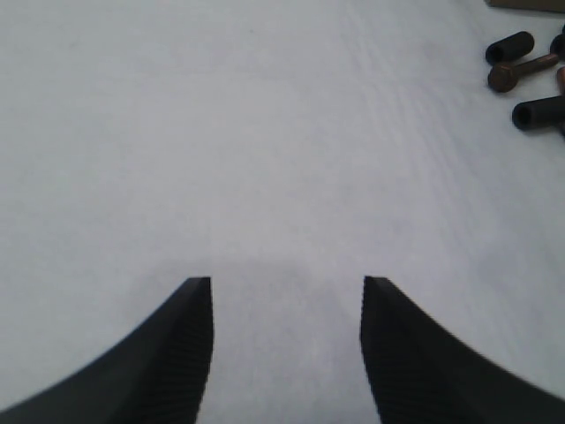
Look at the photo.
The distance between the camera and the spot at pixel (137, 52) comes out to 0.280 m.
Measured from the camera, the spot at pixel (474, 47) is 0.337 m away.
The range offset of the spot at pixel (532, 109) beyond the spot at pixel (479, 248) is 0.051 m.
The distance between the lens and the spot at pixel (357, 231) is 0.224 m.
Relative to the camera, the spot at pixel (29, 125) sits at a depth of 0.234 m.
The spot at pixel (39, 175) is at a depth of 0.217 m.
